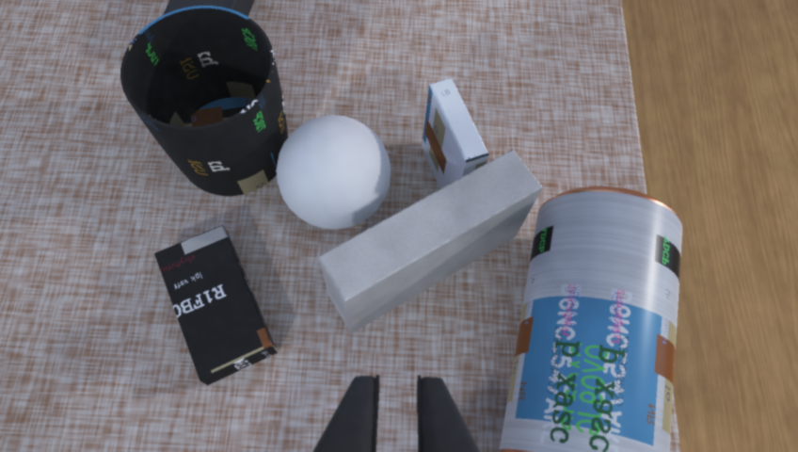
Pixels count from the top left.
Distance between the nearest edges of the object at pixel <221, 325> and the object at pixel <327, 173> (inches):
1.3
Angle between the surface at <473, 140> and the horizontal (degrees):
0
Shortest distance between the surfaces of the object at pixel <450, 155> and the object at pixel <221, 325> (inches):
4.4
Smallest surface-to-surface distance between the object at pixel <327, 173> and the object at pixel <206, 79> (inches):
0.2
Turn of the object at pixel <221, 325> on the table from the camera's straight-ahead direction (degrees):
30
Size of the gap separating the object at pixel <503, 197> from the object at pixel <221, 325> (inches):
1.3
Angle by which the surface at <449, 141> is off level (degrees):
90
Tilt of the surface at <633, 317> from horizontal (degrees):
10
